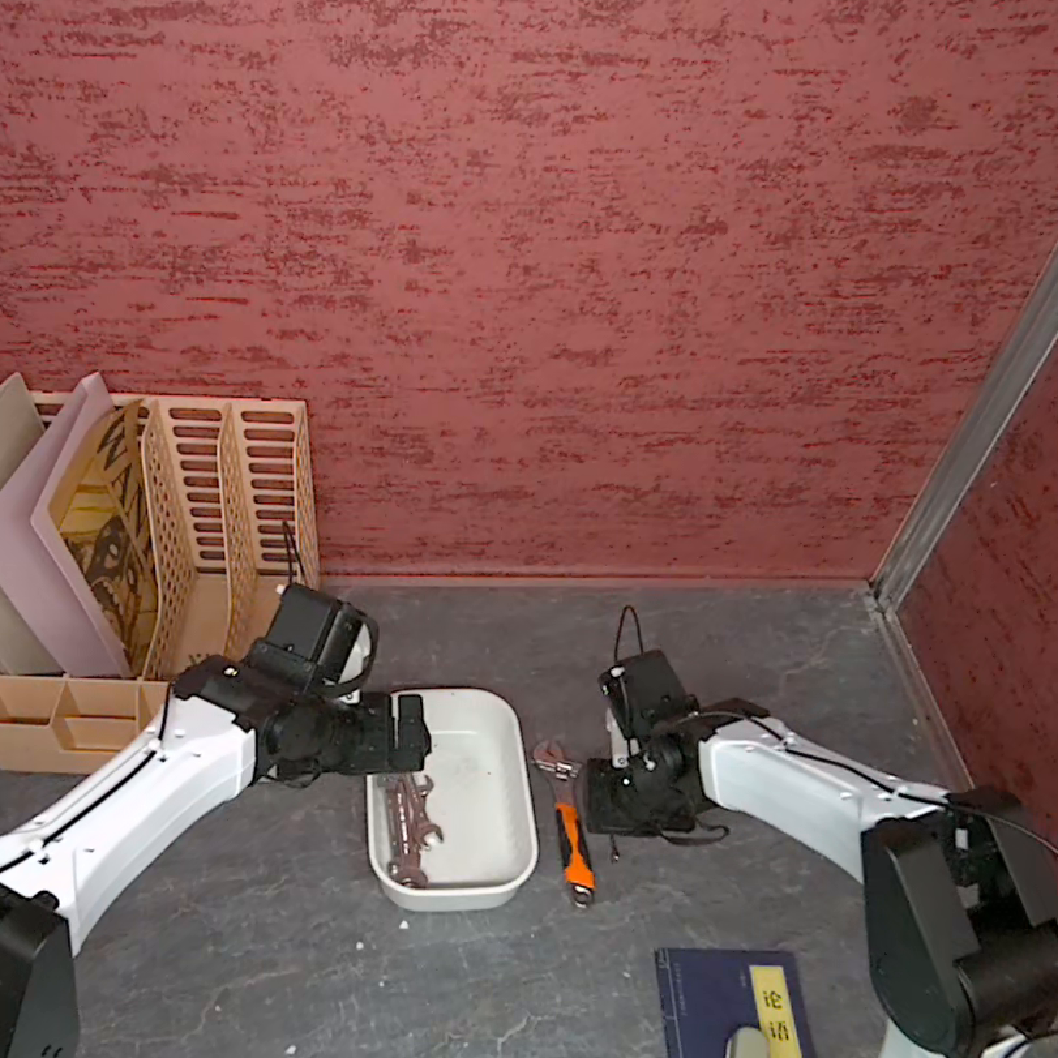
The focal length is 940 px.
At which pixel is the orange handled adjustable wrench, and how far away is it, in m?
(579, 877), 0.961 m
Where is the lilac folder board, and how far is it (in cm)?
(12, 545), 90.9 cm
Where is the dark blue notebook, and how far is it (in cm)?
(709, 997), 88.8 cm
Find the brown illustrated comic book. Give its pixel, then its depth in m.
(112, 509), 1.011 m
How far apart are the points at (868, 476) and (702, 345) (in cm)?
30.4
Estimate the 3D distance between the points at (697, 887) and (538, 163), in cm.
71.3
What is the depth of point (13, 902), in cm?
47.2
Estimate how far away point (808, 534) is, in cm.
121.2
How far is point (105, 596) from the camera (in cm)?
98.9
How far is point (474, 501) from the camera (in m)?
1.172
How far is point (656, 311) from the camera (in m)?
0.973
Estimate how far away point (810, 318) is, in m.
0.978
